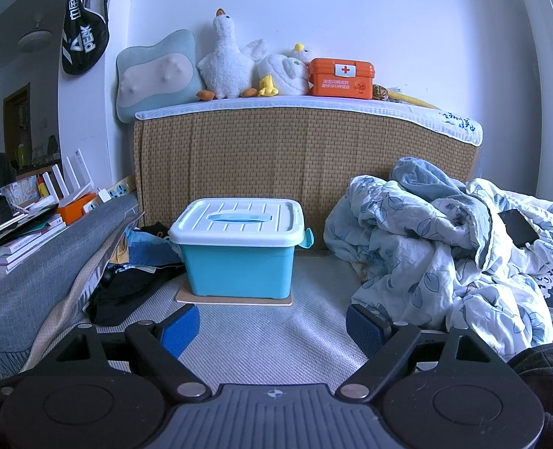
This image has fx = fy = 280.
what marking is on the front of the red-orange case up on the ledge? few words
red cross on white
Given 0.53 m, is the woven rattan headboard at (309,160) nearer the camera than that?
No
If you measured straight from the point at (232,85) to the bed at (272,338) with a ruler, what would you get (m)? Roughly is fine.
0.71 m
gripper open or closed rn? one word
Open
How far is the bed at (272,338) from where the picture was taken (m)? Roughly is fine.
0.46 m
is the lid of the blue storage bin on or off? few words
on, bin is shut
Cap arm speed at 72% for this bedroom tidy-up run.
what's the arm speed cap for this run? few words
72%
